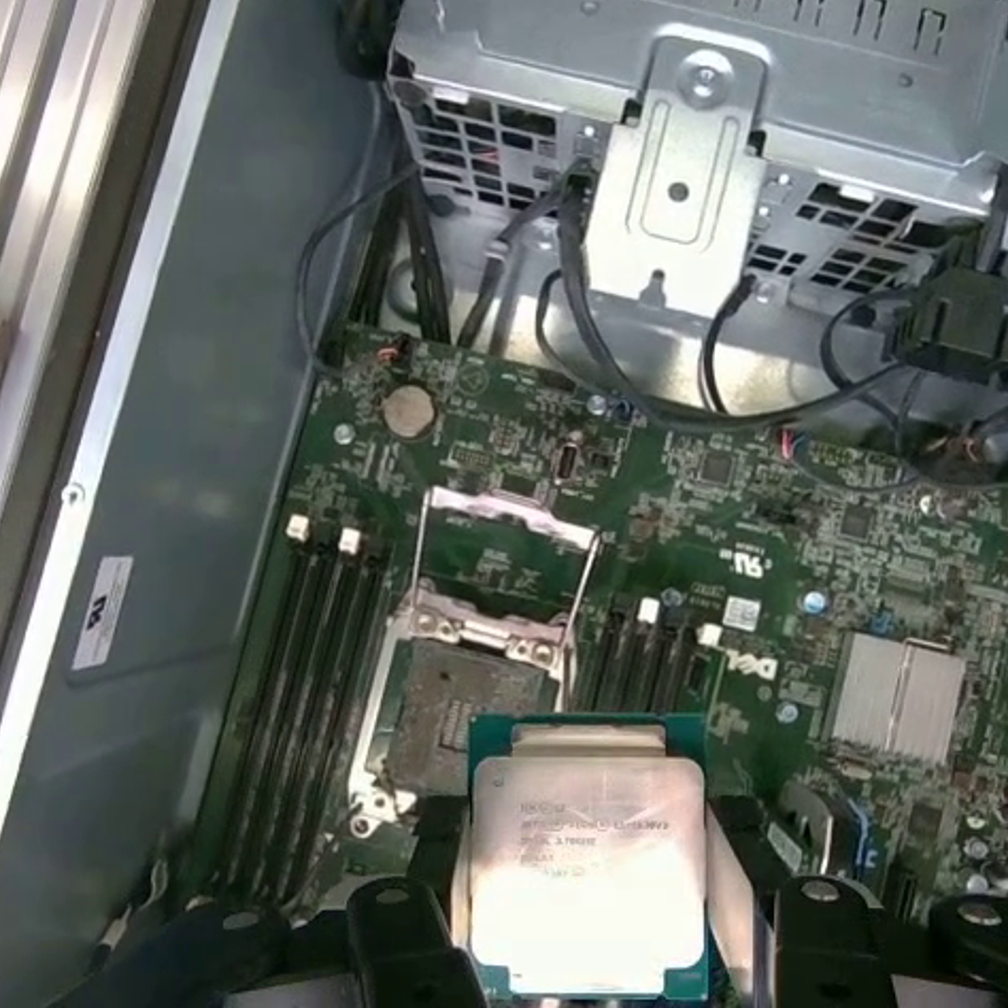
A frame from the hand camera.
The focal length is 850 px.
**If the cpu cover seen at (485, 507) were slid to the silver heatsink, which way would it move in the image, down or up?**
down

**Horizontal direction for moving the silver heatsink to the cpu cover seen at (485, 507)? (left/right)**
left

**The gripper's maximum opening is 10 centimetres. Is the silver heatsink too wide to go between the fingers?**
no

